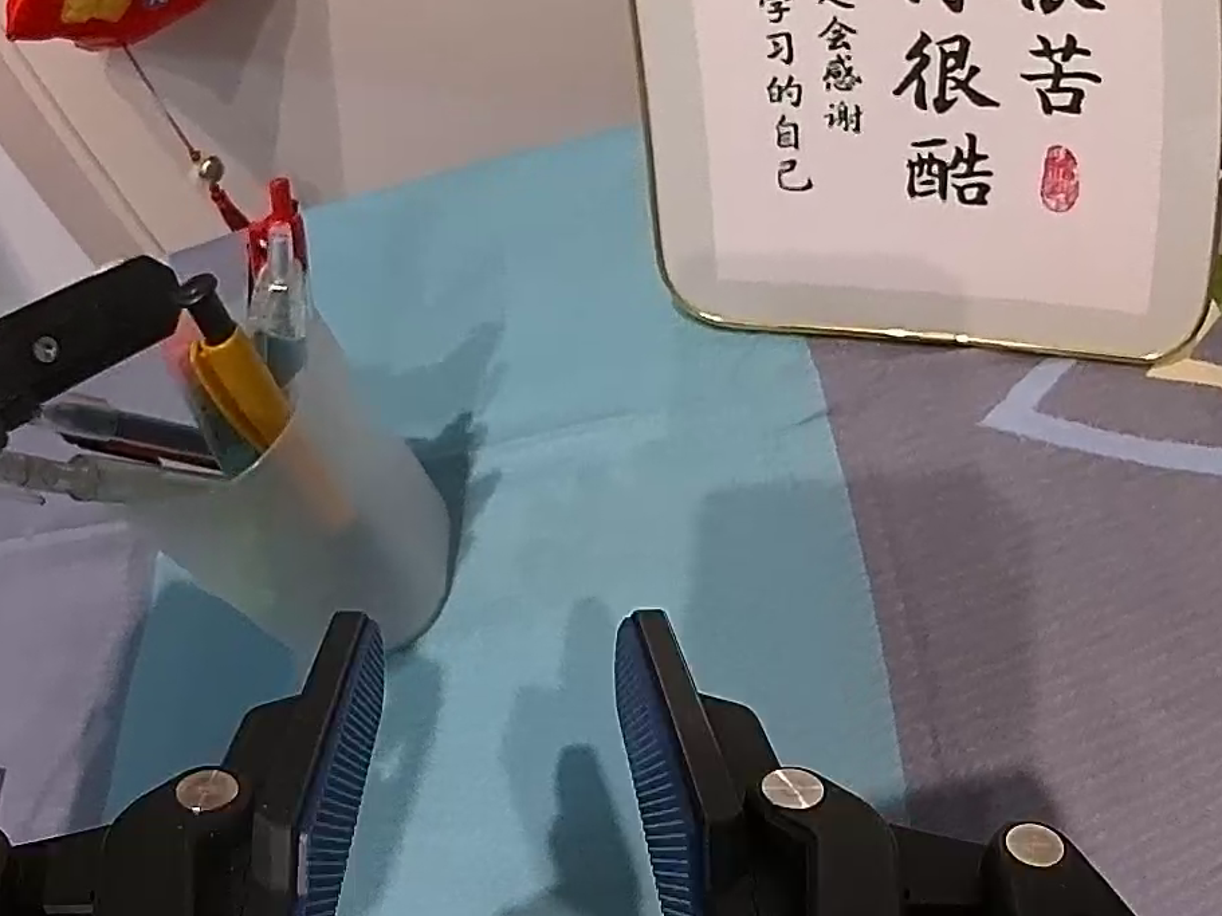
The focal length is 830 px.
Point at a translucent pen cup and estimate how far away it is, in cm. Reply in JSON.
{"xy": [334, 523], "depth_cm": 20.8}
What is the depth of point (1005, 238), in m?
0.22
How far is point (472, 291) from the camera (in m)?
0.34
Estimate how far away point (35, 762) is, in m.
0.26
